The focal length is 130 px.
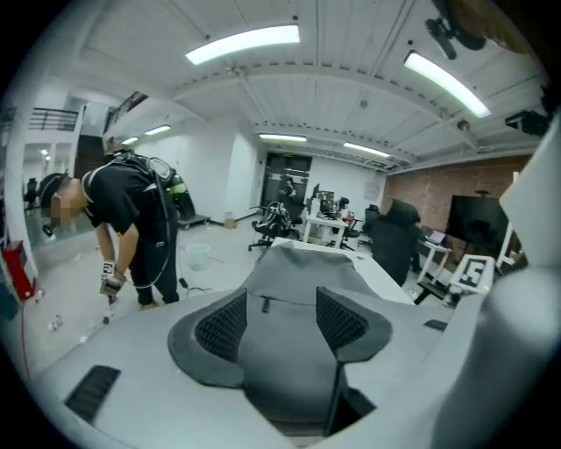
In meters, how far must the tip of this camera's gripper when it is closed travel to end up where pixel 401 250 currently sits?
1.104

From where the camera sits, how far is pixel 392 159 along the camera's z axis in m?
3.358

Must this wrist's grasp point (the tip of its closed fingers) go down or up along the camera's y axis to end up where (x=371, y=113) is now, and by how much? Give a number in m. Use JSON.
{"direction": "up", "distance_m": 2.236}

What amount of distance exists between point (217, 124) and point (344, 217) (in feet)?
12.757

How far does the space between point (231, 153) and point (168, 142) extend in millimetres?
2564

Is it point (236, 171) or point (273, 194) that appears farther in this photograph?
point (273, 194)

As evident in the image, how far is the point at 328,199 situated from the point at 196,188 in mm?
3332

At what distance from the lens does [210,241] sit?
2.309 metres

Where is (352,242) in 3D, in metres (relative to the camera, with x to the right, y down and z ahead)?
(1.994, 0.507, 3.438)

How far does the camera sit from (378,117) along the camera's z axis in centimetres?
188.3

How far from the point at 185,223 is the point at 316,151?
4.757 m

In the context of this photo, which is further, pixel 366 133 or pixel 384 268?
pixel 366 133

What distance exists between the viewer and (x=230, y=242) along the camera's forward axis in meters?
2.441

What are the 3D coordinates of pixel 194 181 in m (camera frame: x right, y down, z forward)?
(-2.404, -1.194, 3.159)

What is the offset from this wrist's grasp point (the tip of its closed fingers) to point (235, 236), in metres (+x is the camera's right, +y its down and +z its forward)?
(-1.016, 0.206, 2.675)

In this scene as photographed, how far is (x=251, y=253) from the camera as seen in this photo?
2.194m

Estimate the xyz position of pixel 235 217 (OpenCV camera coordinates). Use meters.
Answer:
(-1.369, -0.193, 3.786)

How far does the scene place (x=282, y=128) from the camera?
325.1cm

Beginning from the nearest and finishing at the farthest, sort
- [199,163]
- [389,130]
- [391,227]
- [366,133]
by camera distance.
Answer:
[391,227], [389,130], [366,133], [199,163]

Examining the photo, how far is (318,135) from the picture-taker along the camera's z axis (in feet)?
10.286

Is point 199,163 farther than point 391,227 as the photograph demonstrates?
Yes

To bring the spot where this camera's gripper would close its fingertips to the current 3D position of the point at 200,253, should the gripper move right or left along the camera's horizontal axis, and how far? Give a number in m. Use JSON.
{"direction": "left", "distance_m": 1.007}

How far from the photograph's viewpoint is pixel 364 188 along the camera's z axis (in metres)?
4.639

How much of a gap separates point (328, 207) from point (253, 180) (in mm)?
3370

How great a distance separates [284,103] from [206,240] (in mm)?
3225

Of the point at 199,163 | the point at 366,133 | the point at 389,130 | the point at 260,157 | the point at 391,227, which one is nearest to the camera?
the point at 391,227

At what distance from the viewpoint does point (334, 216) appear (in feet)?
6.293
